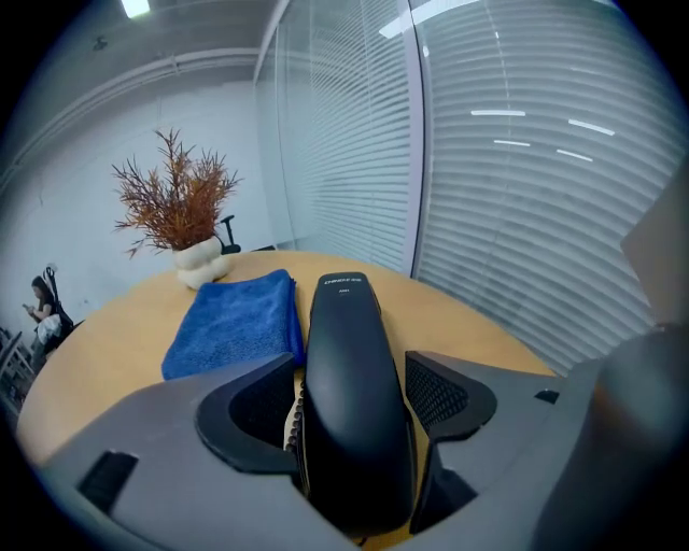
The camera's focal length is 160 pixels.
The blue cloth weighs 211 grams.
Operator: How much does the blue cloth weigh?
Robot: The blue cloth weighs 211 grams.
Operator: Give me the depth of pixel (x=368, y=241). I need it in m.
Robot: 0.525
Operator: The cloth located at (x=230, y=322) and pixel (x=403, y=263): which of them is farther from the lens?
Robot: pixel (x=403, y=263)
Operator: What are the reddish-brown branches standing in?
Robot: They are standing in a white vase on the table.
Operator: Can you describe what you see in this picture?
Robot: My gripper's jaws are on either side of a long black object at a round wooden table, with a folded blue cloth and a white vase of reddish-brown branches nearby, a wall of glass and blinds to the right, and a seated person in the background.
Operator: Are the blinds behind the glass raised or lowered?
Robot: Lowered
